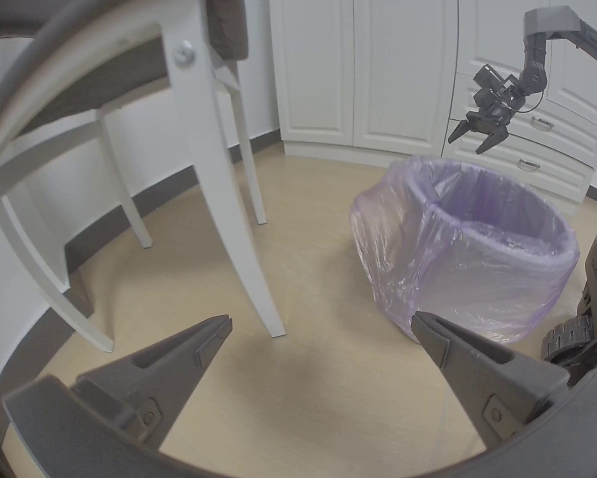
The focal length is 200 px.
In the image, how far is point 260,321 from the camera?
352mm

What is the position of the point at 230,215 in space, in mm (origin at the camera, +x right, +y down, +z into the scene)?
(-58, -19, 164)

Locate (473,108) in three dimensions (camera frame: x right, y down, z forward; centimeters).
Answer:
(64.5, -47.4, 46.9)

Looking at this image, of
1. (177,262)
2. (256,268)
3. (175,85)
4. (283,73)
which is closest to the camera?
(175,85)

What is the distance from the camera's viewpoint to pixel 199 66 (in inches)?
3.56

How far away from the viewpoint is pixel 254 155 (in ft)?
3.606

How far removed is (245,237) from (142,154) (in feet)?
2.451

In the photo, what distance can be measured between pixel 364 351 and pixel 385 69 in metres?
0.900

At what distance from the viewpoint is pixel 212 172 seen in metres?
0.136

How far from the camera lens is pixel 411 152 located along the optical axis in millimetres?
710

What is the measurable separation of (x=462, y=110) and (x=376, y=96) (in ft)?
1.138

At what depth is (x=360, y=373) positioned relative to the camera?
264 millimetres

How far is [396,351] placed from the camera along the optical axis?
0.277m

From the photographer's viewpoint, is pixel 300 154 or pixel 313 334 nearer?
pixel 313 334

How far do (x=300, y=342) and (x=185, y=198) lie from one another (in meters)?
0.726

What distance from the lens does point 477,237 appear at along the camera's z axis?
122 mm

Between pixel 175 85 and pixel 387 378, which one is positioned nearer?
pixel 175 85

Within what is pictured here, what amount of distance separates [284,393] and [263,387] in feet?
0.105

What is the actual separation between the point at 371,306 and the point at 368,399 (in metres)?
0.161

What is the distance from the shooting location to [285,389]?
0.260 metres

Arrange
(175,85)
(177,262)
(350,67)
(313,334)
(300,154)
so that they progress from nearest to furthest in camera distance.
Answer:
(175,85), (313,334), (177,262), (350,67), (300,154)

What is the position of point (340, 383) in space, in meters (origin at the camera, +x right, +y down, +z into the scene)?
(0.057, 0.216, 0.258)

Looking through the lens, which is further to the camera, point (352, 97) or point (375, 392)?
point (352, 97)
